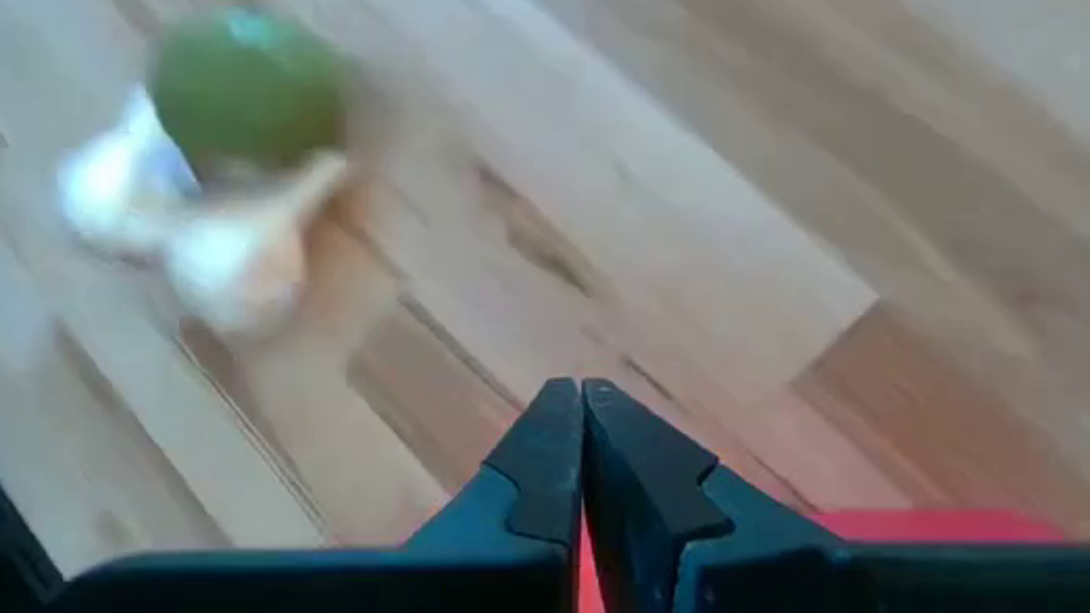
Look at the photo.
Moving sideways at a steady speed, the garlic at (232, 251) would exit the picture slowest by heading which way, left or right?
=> right
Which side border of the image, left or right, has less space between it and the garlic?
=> left
